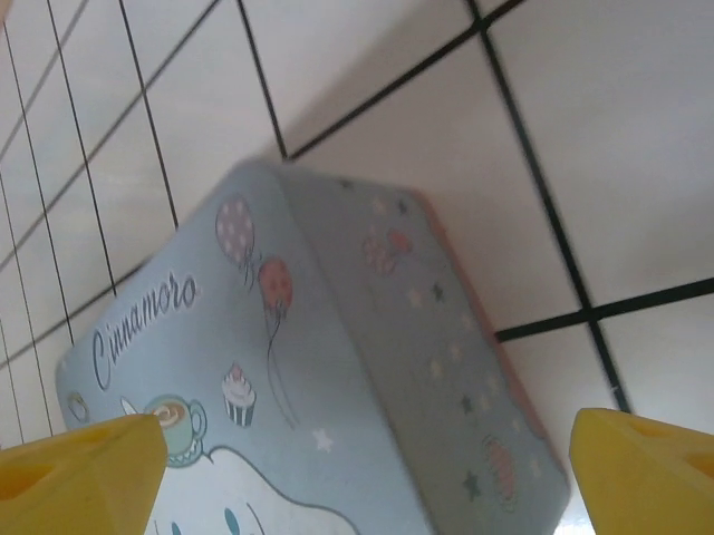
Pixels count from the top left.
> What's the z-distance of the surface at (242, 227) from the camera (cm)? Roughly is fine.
11
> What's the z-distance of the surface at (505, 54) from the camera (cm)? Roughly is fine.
14
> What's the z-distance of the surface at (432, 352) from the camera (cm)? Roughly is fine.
12
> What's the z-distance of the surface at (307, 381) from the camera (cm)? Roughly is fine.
10
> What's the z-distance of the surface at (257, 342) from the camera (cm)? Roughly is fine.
11
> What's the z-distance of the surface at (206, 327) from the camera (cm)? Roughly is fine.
12
